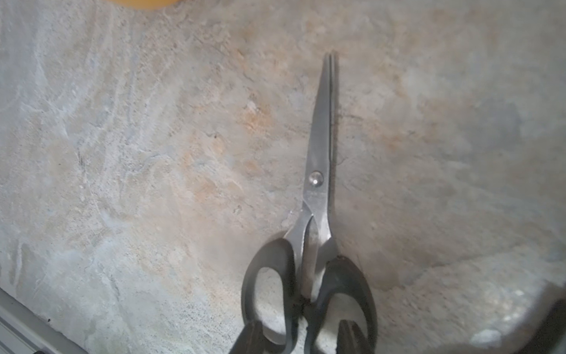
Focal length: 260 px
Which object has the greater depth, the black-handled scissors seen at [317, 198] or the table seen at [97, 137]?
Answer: For the black-handled scissors seen at [317, 198] versus the table seen at [97, 137], the deeper object is the table.
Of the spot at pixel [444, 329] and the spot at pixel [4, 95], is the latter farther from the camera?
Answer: Yes.
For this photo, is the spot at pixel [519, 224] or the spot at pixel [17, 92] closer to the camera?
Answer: For the spot at pixel [519, 224] versus the spot at pixel [17, 92], closer to the camera is the spot at pixel [519, 224].
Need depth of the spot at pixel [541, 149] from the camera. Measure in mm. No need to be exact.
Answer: The image puts the spot at pixel [541, 149] at a depth of 68 mm.
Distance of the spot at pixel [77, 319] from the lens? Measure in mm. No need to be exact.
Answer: The spot at pixel [77, 319] appears at a camera distance of 207 mm.
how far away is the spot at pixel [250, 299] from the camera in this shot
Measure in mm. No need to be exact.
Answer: The distance between the lens and the spot at pixel [250, 299] is 126 mm.
